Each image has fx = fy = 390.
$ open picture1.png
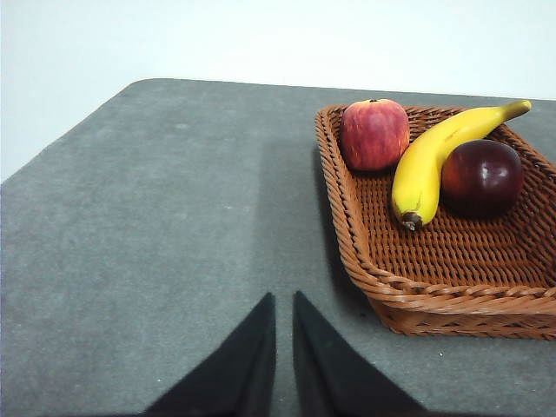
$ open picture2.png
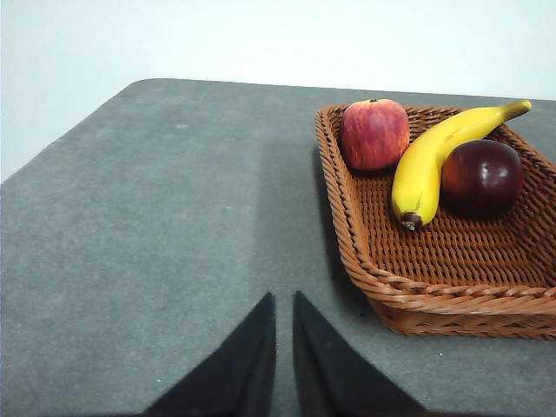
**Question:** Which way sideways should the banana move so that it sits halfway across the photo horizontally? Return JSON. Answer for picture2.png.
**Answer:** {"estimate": "left"}

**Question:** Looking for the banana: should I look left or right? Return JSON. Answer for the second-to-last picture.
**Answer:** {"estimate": "right"}

